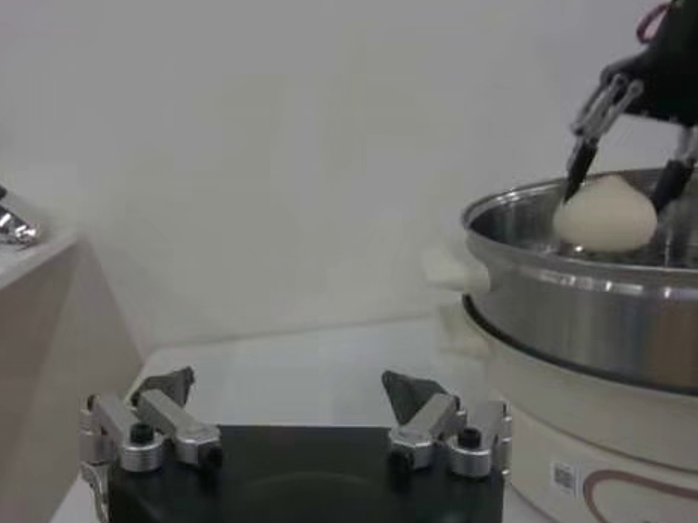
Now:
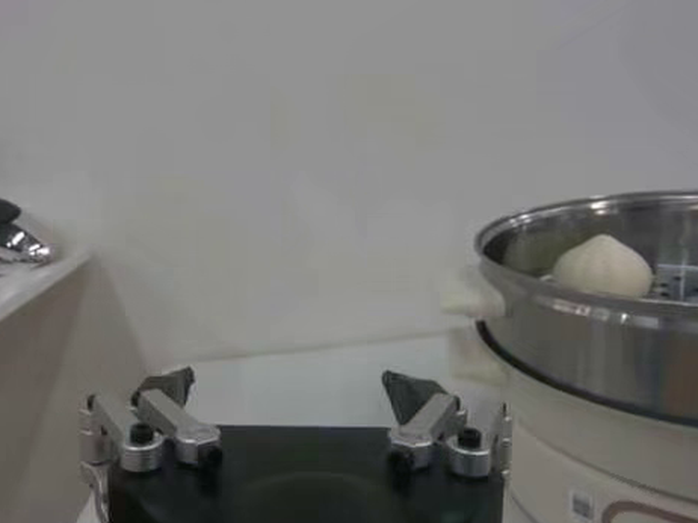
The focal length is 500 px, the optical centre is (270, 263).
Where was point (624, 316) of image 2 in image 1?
[609, 284]
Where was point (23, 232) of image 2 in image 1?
[9, 213]
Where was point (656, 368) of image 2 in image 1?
[639, 335]
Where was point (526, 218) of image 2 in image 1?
[514, 196]
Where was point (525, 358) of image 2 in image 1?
[510, 331]
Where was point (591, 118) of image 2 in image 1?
[581, 99]
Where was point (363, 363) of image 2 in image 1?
[352, 344]
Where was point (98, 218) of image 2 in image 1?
[86, 200]
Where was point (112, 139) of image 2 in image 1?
[99, 120]
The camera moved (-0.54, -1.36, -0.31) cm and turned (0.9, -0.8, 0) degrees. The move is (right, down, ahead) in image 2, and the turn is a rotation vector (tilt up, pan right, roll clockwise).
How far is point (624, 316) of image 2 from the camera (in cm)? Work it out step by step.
In image 1: (609, 284)
Lens distortion: small
Without the rotation = (609, 284) rotated by (-0.9, 0.8, 0) degrees = (620, 292)
Parallax in y = 292 - 316 = -24 px
Pixels from centre = 292 - 263 = 29 px
Depth = (focal length * move down - pixels from centre * move ahead) / parallax = (500 * (-1.36) - 29 * (-0.31)) / (-24) = (-680 - (-8.99)) / (-24) = -671.01 / (-24) = 28.0 cm
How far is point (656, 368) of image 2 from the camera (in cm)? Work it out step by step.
In image 1: (639, 335)
Lens distortion: small
Without the rotation = (639, 335) rotated by (-0.9, 0.8, 0) degrees = (651, 344)
Parallax in y = 344 - 368 = -24 px
Pixels from centre = 344 - 263 = 81 px
Depth = (focal length * move down - pixels from centre * move ahead) / parallax = (500 * (-1.36) - 81 * (-0.31)) / (-24) = (-680 - (-25.11)) / (-24) = -654.89 / (-24) = 27.3 cm
